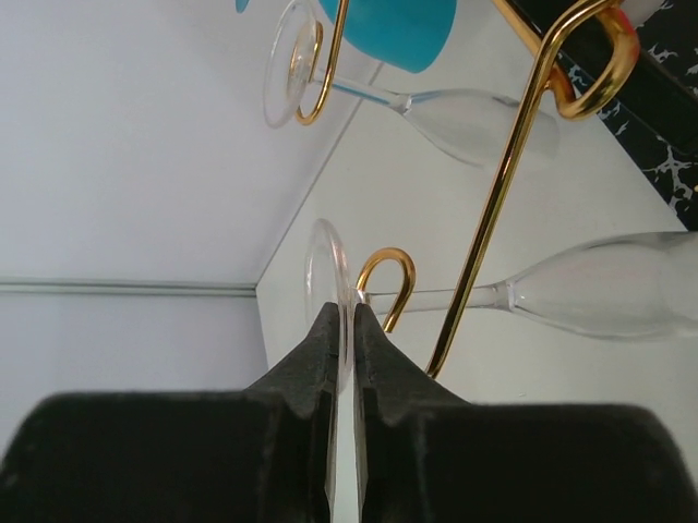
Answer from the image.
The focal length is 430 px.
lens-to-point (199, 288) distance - 110.5 cm
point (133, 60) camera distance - 59.8 cm
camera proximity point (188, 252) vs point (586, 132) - point (586, 132)
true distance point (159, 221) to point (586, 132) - 78.5 cm
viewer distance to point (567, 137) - 39.6 cm
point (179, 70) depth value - 62.7 cm
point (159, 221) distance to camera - 87.5 cm
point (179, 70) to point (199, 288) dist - 61.1 cm
